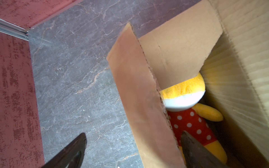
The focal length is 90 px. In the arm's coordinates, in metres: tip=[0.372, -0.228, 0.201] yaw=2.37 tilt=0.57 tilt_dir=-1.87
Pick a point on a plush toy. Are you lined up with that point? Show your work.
Plush toy: pixel (187, 120)
Where the gripper would land: (150, 104)
Offset right in the image ≈ 0.078 m
Offset up in the image ≈ -0.013 m
Image right, in the arm's axes = (cos(yaw), sin(yaw)) = (cos(2.37), sin(2.37)) = (-0.717, 0.697)
Image up, in the arm's axes = (-sin(yaw), cos(yaw)) = (-0.697, -0.717)
Move = offset right × image right + offset up × image up = 0.078 × (-0.717, 0.697) + (-0.013) × (-0.697, -0.717) = (-0.047, 0.064) m
Target = tip + move = (0.372, -0.228) + (-0.047, 0.064) = (0.325, -0.164) m
Length of the move = √((-0.047)² + 0.064²) = 0.079 m
Lined up (within 0.02 m)? 0.079 ≥ 0.02, so no
